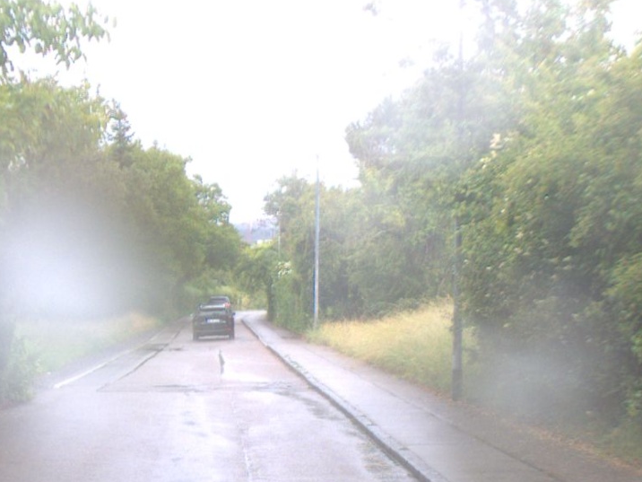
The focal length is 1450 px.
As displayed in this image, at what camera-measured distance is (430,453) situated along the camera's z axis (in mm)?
14130

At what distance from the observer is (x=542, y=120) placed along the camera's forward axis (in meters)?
16.2

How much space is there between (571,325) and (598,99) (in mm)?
2214

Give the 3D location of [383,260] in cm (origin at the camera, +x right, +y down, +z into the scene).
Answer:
(211, 66, 4986)

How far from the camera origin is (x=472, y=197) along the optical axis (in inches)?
743

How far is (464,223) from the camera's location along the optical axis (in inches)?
727

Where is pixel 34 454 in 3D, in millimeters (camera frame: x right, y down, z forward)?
(-2880, 2041, 14352)

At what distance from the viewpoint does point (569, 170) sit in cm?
1333

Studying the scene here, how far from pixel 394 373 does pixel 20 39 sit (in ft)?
47.1

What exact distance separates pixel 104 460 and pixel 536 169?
16.3ft

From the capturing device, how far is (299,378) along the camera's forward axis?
29715 mm

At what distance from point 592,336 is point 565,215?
116 centimetres

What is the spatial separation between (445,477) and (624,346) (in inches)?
109

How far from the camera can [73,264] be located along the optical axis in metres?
70.0

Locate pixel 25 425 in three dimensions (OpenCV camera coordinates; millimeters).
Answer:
(-3679, 2179, 17819)

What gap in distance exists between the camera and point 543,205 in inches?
559

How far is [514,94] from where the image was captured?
52.1ft
